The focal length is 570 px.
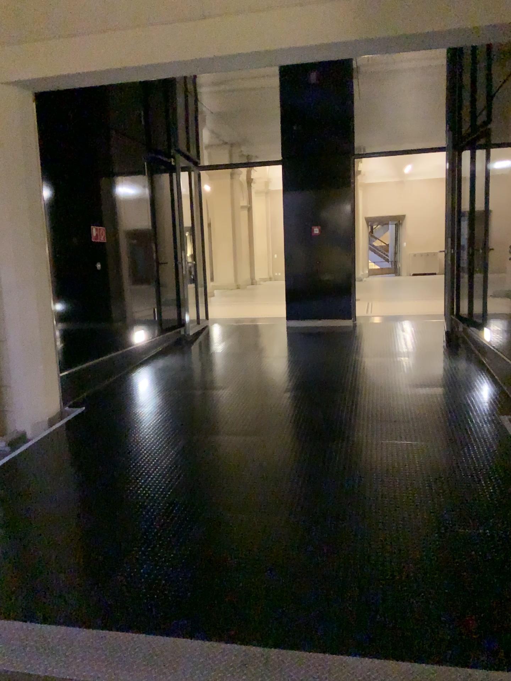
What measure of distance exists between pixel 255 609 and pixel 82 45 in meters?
4.07

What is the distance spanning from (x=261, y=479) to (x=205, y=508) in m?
0.49

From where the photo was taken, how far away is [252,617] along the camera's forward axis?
2295 millimetres

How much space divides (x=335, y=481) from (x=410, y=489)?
1.46ft

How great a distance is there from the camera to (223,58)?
424 cm

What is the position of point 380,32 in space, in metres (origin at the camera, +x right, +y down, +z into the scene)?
(0.88, -2.10, 3.95)

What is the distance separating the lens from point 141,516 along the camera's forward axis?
316 centimetres

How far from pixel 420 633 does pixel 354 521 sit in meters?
0.85

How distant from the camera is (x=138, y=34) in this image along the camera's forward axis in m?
4.29

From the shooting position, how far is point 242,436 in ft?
13.9

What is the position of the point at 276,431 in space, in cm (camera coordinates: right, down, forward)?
(17, 75, 432)

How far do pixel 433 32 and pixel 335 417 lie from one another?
2875 mm

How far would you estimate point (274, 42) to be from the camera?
4.12 meters

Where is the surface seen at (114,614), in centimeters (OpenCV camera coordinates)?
(-59, 118, 237)

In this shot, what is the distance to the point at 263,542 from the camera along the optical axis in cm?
285

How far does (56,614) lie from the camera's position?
2408mm

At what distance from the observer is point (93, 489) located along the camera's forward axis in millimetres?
3523
